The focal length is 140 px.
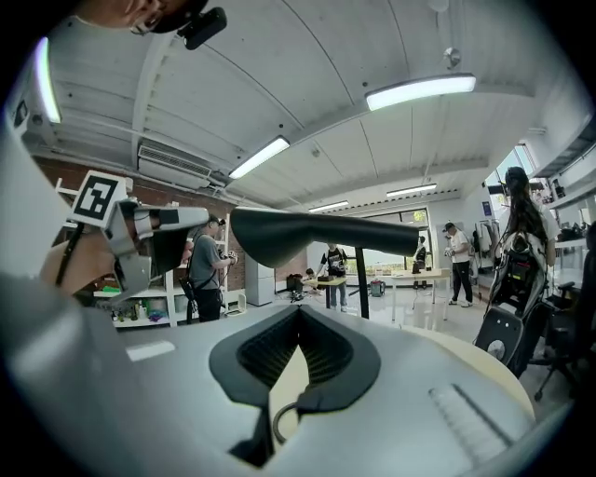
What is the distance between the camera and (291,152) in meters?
2.129

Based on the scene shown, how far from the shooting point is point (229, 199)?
2.953 m

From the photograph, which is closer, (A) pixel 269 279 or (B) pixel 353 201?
(A) pixel 269 279

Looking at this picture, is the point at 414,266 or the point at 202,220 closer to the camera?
the point at 202,220

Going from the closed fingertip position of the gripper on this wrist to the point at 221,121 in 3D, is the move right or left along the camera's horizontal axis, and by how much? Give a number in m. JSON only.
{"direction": "left", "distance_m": 1.009}

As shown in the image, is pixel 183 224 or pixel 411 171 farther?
pixel 411 171

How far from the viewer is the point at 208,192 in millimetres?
2625

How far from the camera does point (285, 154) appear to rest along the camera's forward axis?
85.47 inches

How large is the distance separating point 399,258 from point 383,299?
5.802 ft

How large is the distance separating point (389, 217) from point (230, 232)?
475.1 cm

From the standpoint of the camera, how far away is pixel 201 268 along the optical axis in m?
1.179

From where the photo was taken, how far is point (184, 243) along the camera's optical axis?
16.7 cm

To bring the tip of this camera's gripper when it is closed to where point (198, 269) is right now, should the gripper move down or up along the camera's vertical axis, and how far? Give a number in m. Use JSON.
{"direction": "down", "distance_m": 0.268}

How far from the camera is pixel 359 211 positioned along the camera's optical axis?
15.117ft

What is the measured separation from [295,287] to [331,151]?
3.719 meters

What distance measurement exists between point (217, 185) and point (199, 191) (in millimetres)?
395

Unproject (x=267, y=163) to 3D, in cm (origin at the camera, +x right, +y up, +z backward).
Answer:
(-60.0, 134.9, -239.2)

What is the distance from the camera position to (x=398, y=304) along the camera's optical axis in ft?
8.254

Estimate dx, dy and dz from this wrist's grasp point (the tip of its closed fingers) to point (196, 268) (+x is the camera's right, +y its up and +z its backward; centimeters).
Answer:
(-100.3, -26.0, -105.8)

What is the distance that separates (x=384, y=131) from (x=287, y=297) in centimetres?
405.9

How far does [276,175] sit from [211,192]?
4.755 feet

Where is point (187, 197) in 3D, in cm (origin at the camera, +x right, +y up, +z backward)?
(-230.1, 80.8, -237.1)

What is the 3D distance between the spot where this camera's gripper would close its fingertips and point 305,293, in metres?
4.128

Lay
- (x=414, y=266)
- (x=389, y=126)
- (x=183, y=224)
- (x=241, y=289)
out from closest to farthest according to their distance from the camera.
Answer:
(x=183, y=224)
(x=389, y=126)
(x=414, y=266)
(x=241, y=289)

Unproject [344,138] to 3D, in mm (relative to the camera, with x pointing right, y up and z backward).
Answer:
(652, 1463, -1798)

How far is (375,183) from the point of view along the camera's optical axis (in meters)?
2.780

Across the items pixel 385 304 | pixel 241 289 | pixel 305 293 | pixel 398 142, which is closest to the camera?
pixel 398 142
